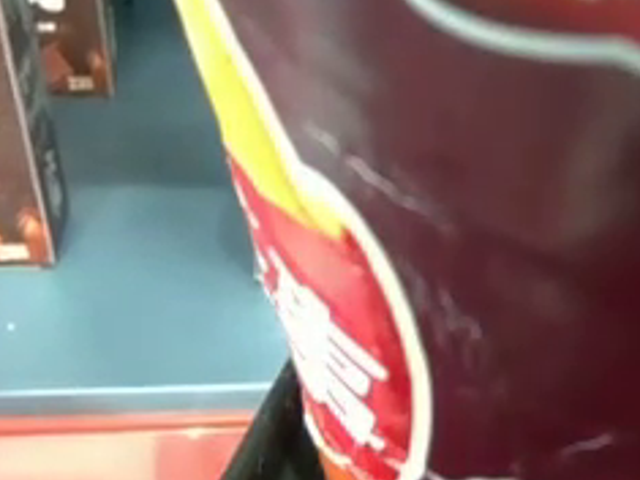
Query: What's the range from the camera to the spot at (x=156, y=9), in centimetres?
Result: The distance from the camera to the spot at (x=156, y=9) is 53.4 centimeters.
Query: Depth to the spot at (x=224, y=293), please. I need it in centimetres.
Result: The distance between the camera and the spot at (x=224, y=293) comes out to 36.6 centimeters.
Query: How much farther from the camera is the spot at (x=110, y=451) than the spot at (x=377, y=235), in centimetres?
Result: Along the optical axis, the spot at (x=110, y=451) is offset behind the spot at (x=377, y=235) by 27.7 centimeters.
Query: Distance of the spot at (x=211, y=369) from the lens, in centimetres?
Result: The spot at (x=211, y=369) appears at a camera distance of 33.4 centimeters.
Query: Could you tell me how far apart the spot at (x=377, y=235) and the spot at (x=80, y=478) really are, in centimetres?
Result: Taking depth into account, the spot at (x=377, y=235) and the spot at (x=80, y=478) are 30.1 centimeters apart.
